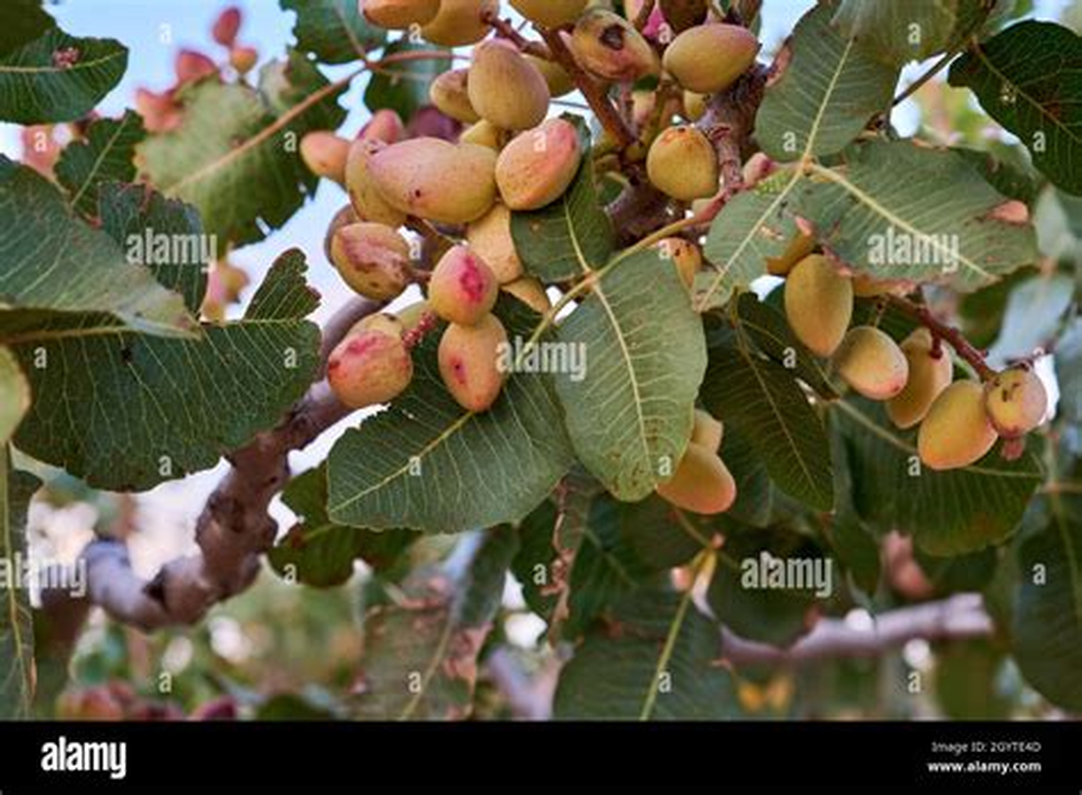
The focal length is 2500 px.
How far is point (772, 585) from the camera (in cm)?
67.0
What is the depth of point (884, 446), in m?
0.628
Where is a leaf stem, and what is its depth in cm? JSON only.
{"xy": [674, 633], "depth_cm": 65.9}
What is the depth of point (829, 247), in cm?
47.3
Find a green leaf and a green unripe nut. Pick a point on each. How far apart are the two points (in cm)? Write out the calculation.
Green leaf: pixel (170, 389), depth ≈ 49.3 cm
Green unripe nut: pixel (437, 179), depth ≈ 48.5 cm
Difference across the image ≈ 6.7 cm
Depth difference = 49.3 - 48.5 = 0.8 cm
Distance = √(difference across the image² + depth difference²) = √(6.7² + 0.8²) = 6.7 cm
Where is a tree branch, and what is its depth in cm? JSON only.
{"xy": [217, 522], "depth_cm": 61.1}
